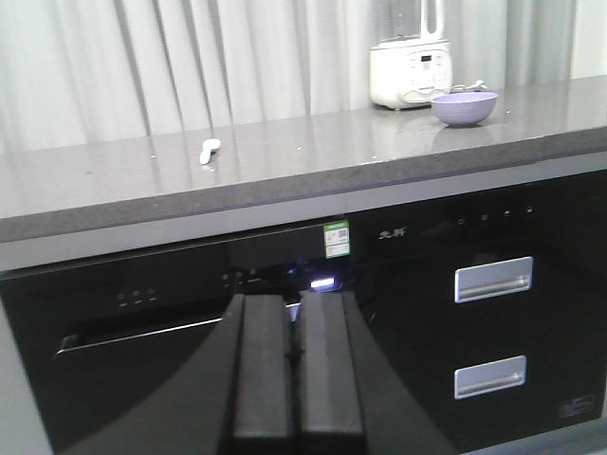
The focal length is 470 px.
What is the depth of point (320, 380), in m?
0.083
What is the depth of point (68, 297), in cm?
79.9
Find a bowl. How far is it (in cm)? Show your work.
Position in the image: (458, 109)
Opposite edges: (432, 109), (492, 109)
Span in pixels = 492 - 432 = 60 px
Physical span ≈ 12.0 cm
Depth = focal length × physical span / span in pixels = 470 × 12.0 / 60 = 94.0 cm
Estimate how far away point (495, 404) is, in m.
1.055
